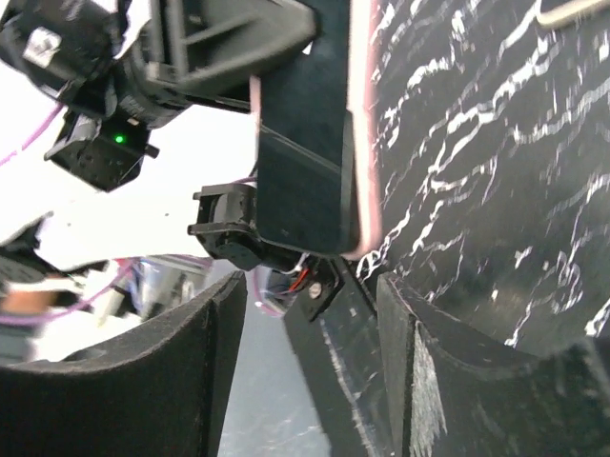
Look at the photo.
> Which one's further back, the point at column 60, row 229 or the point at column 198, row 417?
I'd go with the point at column 60, row 229.
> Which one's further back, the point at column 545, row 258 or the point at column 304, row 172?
I'd go with the point at column 545, row 258.
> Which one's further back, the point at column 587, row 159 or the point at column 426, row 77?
I'd go with the point at column 426, row 77.
